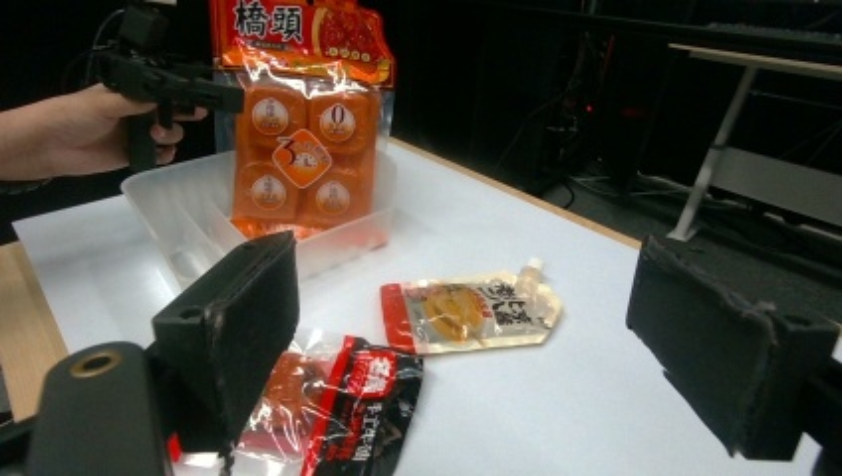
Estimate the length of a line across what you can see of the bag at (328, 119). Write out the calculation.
Real size ~ 16.0 cm
Edge pixels: (235, 119), (390, 119)
Size in the image = 390 - 235 = 155 px
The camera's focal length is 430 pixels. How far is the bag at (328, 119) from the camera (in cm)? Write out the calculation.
Depth = focal length * real size / size in the image = 430 * 16.0 / 155 = 44.4 cm
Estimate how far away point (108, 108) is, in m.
0.367
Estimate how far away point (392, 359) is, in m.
0.328
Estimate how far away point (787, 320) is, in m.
0.061
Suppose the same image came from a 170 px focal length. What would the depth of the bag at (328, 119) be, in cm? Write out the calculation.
Depth = focal length * real size / size in the image = 170 * 16.0 / 155 = 17.5 cm
